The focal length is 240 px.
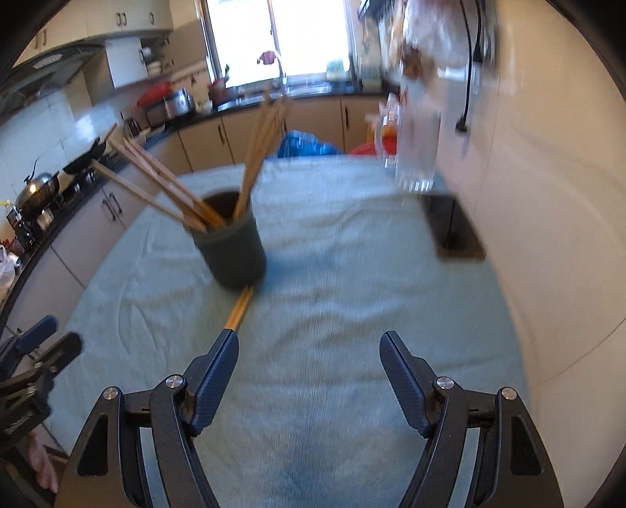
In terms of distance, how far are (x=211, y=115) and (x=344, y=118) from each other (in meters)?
0.828

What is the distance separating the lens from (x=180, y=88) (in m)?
1.392

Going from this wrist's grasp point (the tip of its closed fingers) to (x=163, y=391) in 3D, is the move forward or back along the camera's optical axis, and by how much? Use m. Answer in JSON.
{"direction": "back", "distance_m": 0.064}

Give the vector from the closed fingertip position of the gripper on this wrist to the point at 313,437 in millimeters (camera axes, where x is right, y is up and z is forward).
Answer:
(3, -107, 41)

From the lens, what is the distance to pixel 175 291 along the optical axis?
302 mm

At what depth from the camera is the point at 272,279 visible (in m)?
0.298

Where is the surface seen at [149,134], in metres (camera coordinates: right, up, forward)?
(-0.988, 0.845, 1.069)

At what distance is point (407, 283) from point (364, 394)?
14.1 cm

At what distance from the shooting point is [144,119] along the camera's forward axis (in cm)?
136.2

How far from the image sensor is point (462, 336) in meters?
0.212

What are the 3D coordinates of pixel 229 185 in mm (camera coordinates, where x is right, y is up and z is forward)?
(-179, 192, 496)

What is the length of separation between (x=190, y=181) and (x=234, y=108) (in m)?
0.974

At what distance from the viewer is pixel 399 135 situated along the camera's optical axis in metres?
0.364

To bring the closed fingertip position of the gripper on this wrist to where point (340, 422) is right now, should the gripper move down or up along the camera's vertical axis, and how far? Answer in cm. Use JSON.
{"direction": "down", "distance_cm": 9.5}

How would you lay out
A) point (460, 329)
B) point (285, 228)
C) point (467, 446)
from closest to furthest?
1. point (467, 446)
2. point (460, 329)
3. point (285, 228)

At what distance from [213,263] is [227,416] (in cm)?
16.5

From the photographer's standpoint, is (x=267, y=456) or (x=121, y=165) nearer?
(x=267, y=456)

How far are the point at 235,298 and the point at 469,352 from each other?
0.905ft

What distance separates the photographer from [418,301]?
25.1 cm

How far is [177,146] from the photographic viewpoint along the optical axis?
1298mm

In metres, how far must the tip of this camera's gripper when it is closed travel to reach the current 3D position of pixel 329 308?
0.133

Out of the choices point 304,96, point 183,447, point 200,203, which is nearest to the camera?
point 183,447

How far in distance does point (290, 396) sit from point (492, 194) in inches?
21.81

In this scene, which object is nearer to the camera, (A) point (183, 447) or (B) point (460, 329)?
(A) point (183, 447)

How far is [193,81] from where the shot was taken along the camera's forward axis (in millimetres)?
1365

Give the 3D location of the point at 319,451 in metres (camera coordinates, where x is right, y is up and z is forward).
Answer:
(0.009, -0.153, 0.161)

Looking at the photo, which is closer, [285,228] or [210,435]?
[210,435]
